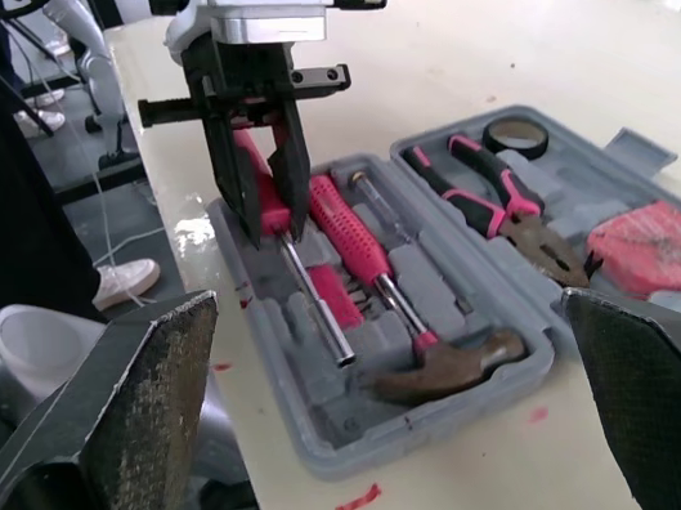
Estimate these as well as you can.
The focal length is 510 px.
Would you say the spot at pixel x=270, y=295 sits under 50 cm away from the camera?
yes
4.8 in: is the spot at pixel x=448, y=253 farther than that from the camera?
yes
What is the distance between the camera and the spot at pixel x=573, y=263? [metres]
0.260 m
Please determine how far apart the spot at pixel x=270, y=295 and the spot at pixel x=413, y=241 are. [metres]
0.086 m
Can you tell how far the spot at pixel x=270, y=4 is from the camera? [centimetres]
20.1 cm
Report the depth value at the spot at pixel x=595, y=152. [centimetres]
32.4 cm
